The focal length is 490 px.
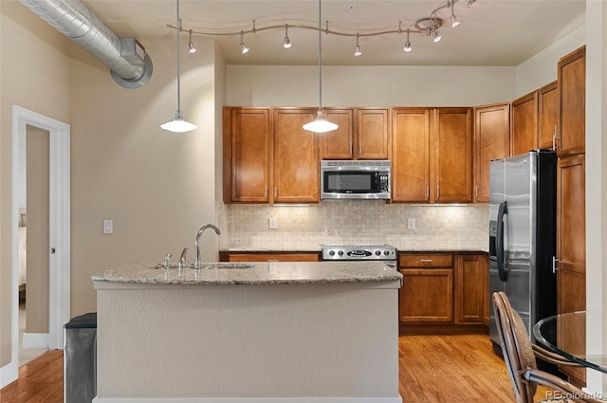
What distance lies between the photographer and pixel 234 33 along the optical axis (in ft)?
14.9

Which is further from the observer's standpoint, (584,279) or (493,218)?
(493,218)

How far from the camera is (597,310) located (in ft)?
9.36

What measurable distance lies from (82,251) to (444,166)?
374 centimetres

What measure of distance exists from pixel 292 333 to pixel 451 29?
10.2 ft

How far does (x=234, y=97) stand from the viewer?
5520mm

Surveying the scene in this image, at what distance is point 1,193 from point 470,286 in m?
4.27

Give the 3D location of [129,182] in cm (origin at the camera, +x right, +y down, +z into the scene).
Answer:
(-165, -18, 467)

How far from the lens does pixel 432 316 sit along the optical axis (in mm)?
5020

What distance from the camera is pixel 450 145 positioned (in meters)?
5.26

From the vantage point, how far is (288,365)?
3.03m

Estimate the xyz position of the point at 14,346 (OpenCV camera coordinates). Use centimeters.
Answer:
(-222, 111, 378)

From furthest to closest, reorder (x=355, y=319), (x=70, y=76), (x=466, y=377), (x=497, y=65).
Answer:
(x=497, y=65) > (x=70, y=76) > (x=466, y=377) > (x=355, y=319)

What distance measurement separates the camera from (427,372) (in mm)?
3932

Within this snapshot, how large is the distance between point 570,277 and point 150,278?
9.30ft

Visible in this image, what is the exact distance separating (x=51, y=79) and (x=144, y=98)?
789 mm

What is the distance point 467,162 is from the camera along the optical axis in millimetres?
5254

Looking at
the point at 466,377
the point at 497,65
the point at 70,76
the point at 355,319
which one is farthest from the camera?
the point at 497,65

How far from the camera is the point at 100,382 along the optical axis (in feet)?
9.84

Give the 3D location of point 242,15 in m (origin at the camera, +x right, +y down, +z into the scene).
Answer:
(-0.51, -1.56, 4.12)

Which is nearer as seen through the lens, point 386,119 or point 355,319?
point 355,319

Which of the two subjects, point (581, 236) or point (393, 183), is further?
point (393, 183)

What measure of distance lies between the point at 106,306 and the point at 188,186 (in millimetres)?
1850
